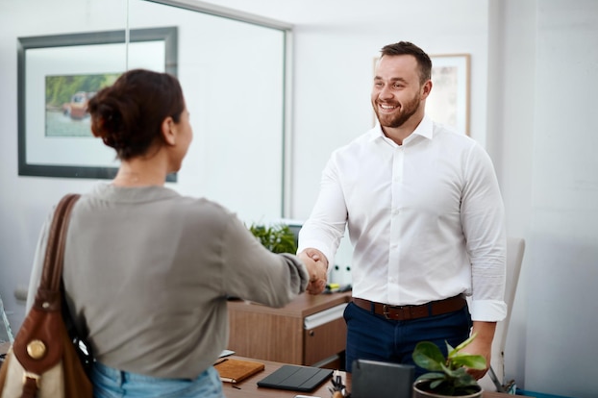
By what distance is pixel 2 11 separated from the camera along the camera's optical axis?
3460 millimetres

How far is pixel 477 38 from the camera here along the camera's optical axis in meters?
4.11

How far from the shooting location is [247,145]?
4.53 meters

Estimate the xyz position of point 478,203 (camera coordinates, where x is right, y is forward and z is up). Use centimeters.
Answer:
(60, 249, -1)

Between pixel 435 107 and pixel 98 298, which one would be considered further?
pixel 435 107

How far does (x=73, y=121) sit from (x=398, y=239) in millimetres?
1775

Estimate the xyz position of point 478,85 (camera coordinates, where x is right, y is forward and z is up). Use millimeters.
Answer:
(993, 4102, 631)

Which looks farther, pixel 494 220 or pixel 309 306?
pixel 309 306

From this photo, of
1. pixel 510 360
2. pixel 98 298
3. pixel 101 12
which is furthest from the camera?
pixel 510 360

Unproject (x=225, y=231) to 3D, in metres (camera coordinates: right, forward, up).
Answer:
(-0.15, 1.53, -0.07)

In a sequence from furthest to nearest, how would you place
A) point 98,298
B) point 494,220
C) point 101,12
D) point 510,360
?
point 510,360
point 101,12
point 494,220
point 98,298

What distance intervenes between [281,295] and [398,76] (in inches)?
47.8

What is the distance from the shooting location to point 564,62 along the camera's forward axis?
3821mm

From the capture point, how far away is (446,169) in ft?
8.34

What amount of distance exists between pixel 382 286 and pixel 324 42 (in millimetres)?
2378

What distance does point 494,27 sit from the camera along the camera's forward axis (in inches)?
160

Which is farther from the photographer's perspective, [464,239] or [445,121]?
[445,121]

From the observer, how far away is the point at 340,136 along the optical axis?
4.55 m

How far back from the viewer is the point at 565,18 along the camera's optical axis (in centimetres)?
380

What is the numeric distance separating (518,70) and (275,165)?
1577mm

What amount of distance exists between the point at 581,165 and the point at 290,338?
5.68 ft

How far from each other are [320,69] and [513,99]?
3.91ft

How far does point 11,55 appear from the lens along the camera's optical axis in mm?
3481
